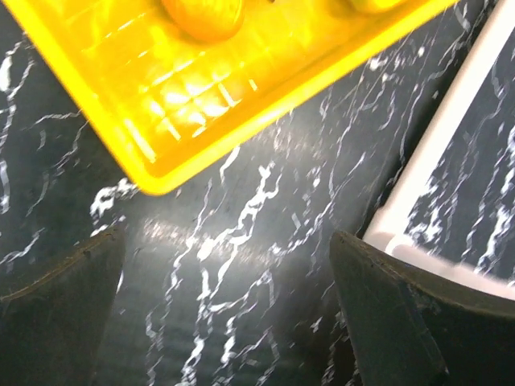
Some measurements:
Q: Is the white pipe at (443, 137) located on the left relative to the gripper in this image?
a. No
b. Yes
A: a. No
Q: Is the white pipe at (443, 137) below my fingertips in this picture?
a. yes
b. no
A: b. no
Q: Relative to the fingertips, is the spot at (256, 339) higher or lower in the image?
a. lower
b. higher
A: a. lower
